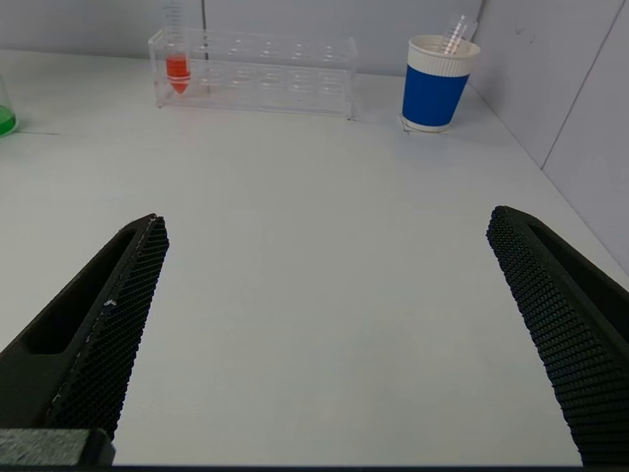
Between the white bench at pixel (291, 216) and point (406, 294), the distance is 117 millimetres.
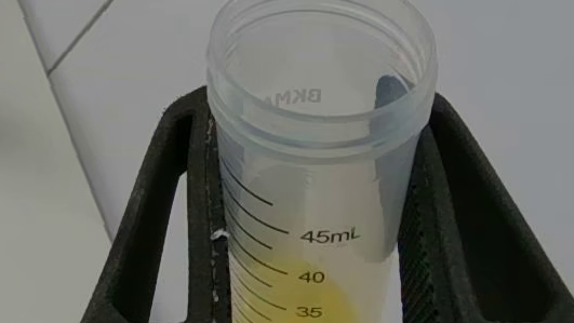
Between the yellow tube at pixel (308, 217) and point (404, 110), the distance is 22 millimetres.
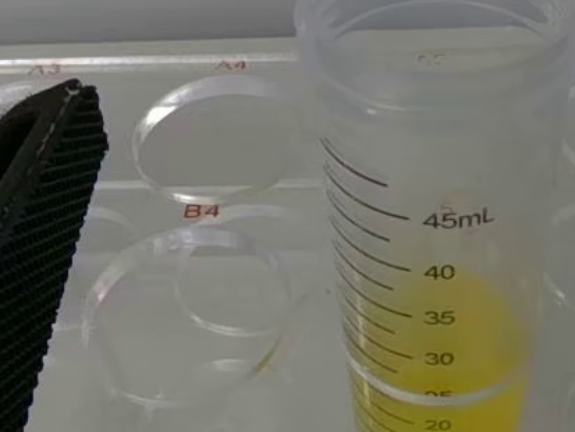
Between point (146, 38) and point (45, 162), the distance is 207 millimetres.
